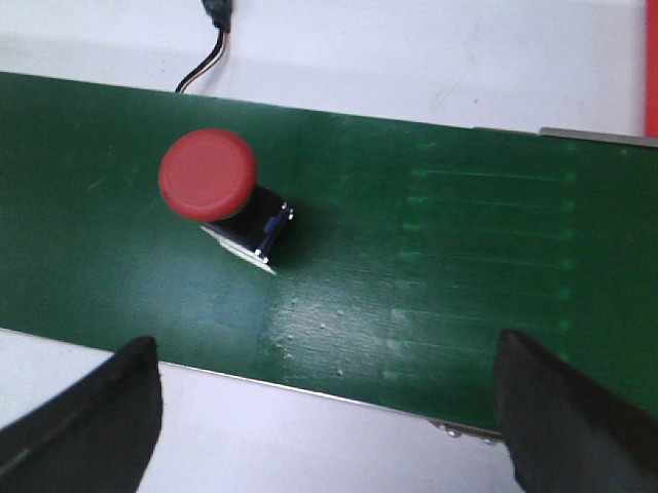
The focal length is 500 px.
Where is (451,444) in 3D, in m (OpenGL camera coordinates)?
(0.071, -0.119, -0.289)

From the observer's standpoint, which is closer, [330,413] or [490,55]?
[330,413]

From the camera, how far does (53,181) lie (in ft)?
0.926

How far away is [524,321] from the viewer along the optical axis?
23.7 cm

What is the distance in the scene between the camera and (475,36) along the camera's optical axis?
0.361 metres

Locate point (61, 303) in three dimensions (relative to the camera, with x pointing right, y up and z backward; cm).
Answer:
(-13.6, -3.5, -26.2)

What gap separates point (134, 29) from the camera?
39.1 centimetres

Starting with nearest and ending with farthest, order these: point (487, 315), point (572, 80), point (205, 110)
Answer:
point (487, 315), point (205, 110), point (572, 80)

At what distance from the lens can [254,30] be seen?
38.1 cm

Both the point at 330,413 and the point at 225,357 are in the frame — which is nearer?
the point at 225,357

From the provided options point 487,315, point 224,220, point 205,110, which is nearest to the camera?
point 224,220

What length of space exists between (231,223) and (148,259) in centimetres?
8.4

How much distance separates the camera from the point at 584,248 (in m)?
0.244

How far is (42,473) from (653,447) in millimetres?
83

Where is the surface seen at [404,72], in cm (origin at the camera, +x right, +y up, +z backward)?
(5.5, 11.4, -35.8)

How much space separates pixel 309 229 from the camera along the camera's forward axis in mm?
260

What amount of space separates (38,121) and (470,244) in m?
0.250

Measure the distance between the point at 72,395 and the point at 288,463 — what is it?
0.764 feet

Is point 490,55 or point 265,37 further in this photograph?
point 265,37

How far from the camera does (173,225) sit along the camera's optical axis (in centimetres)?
26.8

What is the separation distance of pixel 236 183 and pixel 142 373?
87 millimetres

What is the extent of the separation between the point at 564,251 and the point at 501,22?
0.649ft

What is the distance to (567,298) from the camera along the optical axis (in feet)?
0.782
